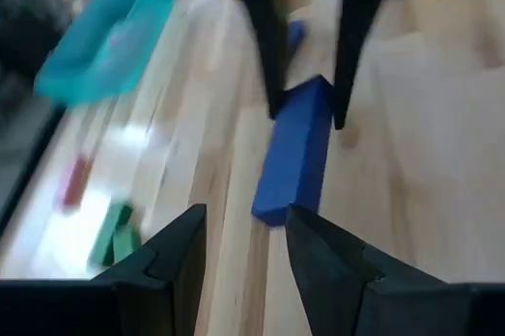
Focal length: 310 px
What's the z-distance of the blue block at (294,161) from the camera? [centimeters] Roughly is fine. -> 13 cm
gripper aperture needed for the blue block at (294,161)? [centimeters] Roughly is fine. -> 3 cm
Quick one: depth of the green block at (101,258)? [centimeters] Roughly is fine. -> 31 cm
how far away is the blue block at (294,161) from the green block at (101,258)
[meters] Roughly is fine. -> 0.25 m
